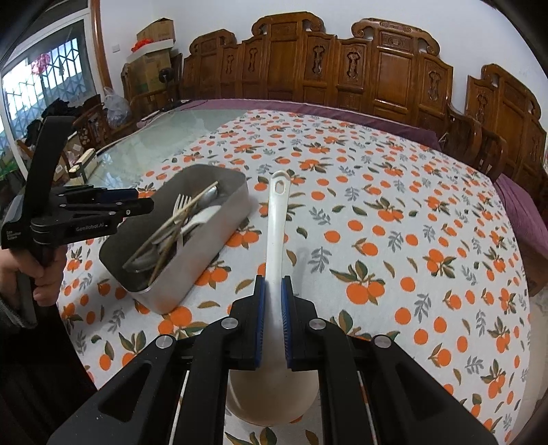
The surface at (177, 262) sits 8 in from the camera.
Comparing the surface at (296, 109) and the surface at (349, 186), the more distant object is the surface at (296, 109).
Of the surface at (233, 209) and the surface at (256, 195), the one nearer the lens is the surface at (233, 209).
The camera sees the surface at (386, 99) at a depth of 35 in.
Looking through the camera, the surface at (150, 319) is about 8 in away.
